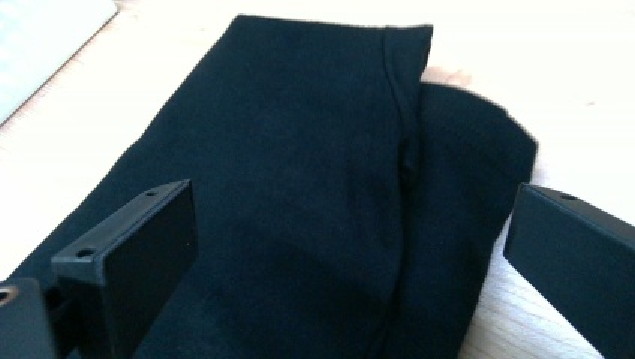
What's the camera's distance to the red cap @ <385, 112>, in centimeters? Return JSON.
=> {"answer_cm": null}
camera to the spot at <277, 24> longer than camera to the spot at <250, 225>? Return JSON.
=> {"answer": true}
